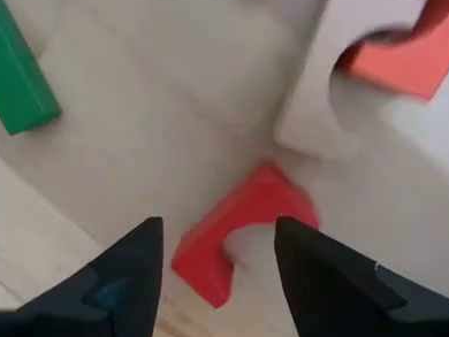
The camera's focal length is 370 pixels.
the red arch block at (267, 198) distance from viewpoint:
14.5 centimetres.
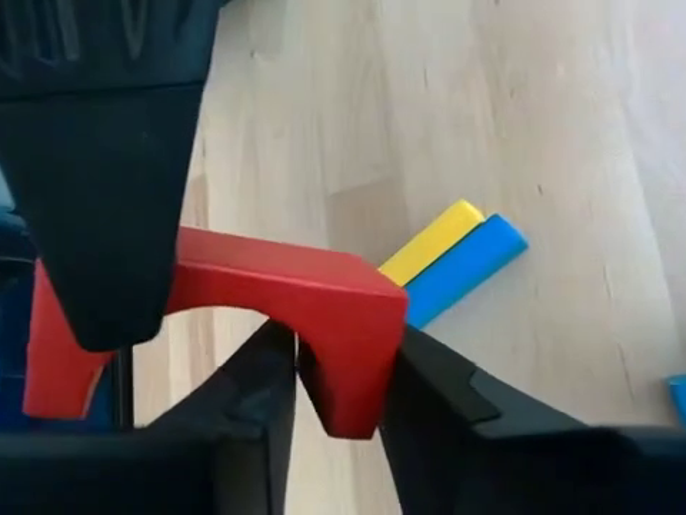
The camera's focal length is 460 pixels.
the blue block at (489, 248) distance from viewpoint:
18.6 centimetres.
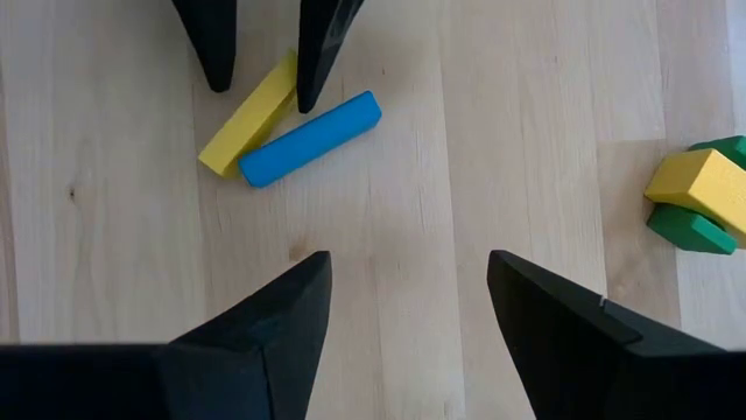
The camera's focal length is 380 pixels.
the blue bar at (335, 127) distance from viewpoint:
19.0 centimetres.
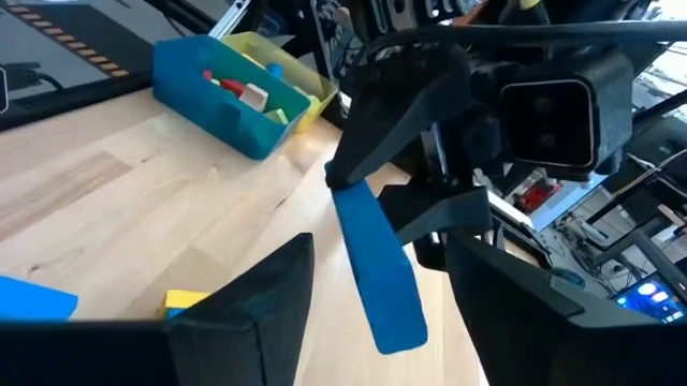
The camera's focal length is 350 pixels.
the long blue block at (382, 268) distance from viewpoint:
9.0 centimetres.
